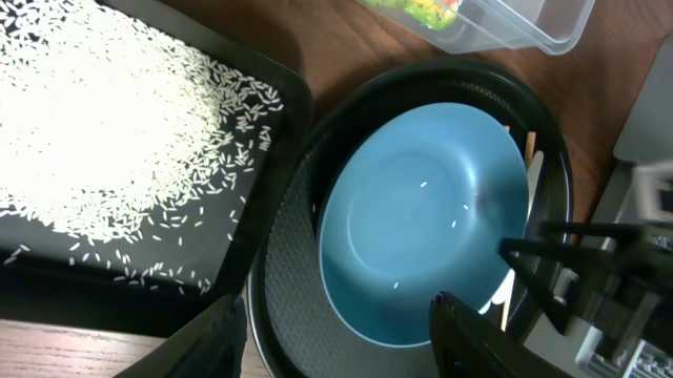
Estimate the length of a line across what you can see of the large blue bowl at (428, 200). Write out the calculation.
Actual span ≈ 20.4 cm
Opposite edges: (374, 341), (470, 107)
Apparent span = √((470 - 374)² + (341 - 107)²) = 253 px
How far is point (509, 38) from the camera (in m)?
0.22
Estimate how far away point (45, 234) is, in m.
0.21
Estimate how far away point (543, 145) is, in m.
0.36
